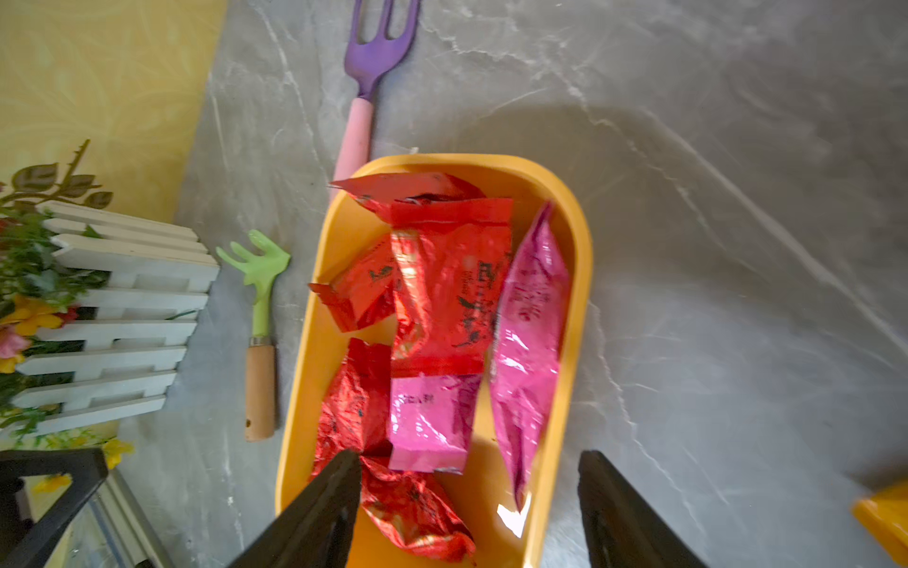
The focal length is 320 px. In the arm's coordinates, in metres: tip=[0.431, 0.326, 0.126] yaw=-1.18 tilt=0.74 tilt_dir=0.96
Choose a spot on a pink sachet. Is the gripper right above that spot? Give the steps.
Pink sachet: at (537, 282)
Spot straight below the gripper: (522, 419)
Offset right in the image ≈ 0.010 m
Offset up in the image ≈ 0.060 m
Image right, in the arm's axes = (cos(yaw), sin(yaw)) = (cos(-1.18), sin(-1.18)) = (0.381, -0.925)
Image up, in the arm's axes = (-sin(yaw), cos(yaw)) = (0.925, 0.381)
Move = offset right × image right + offset up × image up = 0.010 × (0.381, -0.925) + 0.060 × (0.925, 0.381) = (0.059, 0.014) m
New position = tip + move = (0.431, 0.326) + (0.059, 0.014) = (0.490, 0.340) m
Length of the move = √(0.059² + 0.014²) = 0.061 m
Lined up (within 0.02 m)? 0.061 ≥ 0.02, so no
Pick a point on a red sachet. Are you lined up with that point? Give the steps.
Red sachet: at (357, 297)
Spot straight below the gripper: (522, 419)
Offset right in the image ≈ -0.084 m
Offset up in the image ≈ 0.055 m
Image right, in the arm's axes = (cos(yaw), sin(yaw)) = (cos(-1.18), sin(-1.18)) = (0.381, -0.925)
Image up, in the arm's axes = (-sin(yaw), cos(yaw)) = (0.925, 0.381)
Move = offset right × image right + offset up × image up = -0.084 × (0.381, -0.925) + 0.055 × (0.925, 0.381) = (0.019, 0.099) m
New position = tip + move = (0.431, 0.326) + (0.019, 0.099) = (0.450, 0.425) m
Length of the move = √(0.019² + 0.099²) = 0.101 m
Lined up (within 0.02 m)? 0.101 ≥ 0.02, so no
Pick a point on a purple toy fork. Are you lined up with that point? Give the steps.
Purple toy fork: at (373, 57)
Spot straight below the gripper: (522, 419)
Offset right in the image ≈ -0.140 m
Offset up in the image ≈ 0.262 m
Image right, in the arm's axes = (cos(yaw), sin(yaw)) = (cos(-1.18), sin(-1.18)) = (0.381, -0.925)
Image up, in the arm's axes = (-sin(yaw), cos(yaw)) = (0.925, 0.381)
Move = offset right × image right + offset up × image up = -0.140 × (0.381, -0.925) + 0.262 × (0.925, 0.381) = (0.189, 0.229) m
New position = tip + move = (0.431, 0.326) + (0.189, 0.229) = (0.620, 0.555) m
Length of the move = √(0.189² + 0.229²) = 0.297 m
Lined up (within 0.02 m)? 0.297 ≥ 0.02, so no
